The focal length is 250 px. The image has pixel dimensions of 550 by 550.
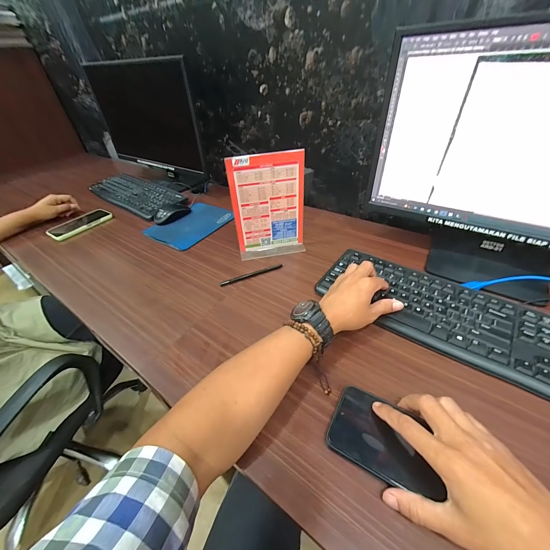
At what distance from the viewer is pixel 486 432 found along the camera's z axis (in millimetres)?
250

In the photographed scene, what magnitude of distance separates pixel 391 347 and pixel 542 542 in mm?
216

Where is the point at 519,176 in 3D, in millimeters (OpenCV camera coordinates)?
(390, -157, 405)

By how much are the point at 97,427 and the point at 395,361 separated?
3.943ft

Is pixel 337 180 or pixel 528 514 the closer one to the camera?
pixel 528 514

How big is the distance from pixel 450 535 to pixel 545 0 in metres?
0.671

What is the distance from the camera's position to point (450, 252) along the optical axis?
502 millimetres

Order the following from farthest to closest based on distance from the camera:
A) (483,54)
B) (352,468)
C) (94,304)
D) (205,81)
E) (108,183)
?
(108,183) > (205,81) > (94,304) > (483,54) > (352,468)

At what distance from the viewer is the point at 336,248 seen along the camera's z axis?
23.16 inches

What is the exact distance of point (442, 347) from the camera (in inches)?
14.37

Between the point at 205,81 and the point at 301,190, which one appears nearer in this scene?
the point at 301,190

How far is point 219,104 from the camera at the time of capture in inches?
30.98

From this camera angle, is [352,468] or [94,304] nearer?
[352,468]

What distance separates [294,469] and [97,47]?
1453 mm

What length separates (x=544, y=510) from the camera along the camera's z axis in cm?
19.2

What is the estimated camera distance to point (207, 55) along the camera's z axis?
717 mm

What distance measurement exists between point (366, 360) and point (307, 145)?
0.574m

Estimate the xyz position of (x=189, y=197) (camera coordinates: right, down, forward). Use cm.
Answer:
(-27.1, -24.7, 80.6)

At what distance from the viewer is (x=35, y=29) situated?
115.7cm

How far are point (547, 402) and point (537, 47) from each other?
1.453 ft

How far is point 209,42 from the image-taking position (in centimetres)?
69.3

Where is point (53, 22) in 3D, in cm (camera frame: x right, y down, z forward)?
(-93.5, -106.6, 106.8)

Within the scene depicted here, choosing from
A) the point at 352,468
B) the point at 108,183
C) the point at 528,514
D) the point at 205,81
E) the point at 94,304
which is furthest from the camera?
the point at 108,183
